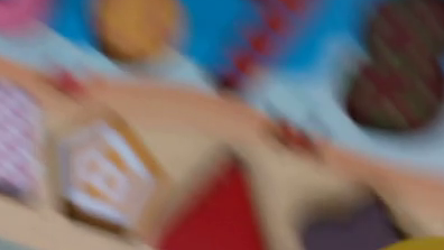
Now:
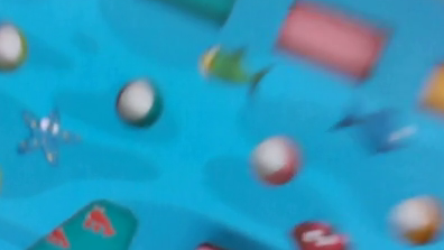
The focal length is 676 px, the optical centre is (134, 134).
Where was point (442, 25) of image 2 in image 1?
out of view
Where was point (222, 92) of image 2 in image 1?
out of view
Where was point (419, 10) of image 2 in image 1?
out of view
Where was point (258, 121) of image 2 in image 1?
out of view
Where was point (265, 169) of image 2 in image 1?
out of view
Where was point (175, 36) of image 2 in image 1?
out of view
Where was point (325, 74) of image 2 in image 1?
out of view
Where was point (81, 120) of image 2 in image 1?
out of view
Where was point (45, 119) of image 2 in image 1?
out of view
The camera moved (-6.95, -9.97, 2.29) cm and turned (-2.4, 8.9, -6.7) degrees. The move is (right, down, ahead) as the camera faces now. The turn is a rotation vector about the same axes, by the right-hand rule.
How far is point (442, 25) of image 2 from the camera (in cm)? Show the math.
Same point in image 1: out of view, so can't triangulate
Depth ≈ 14.4 cm
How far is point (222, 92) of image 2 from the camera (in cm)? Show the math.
Same point in image 1: out of view, so can't triangulate
Depth ≈ 14.8 cm
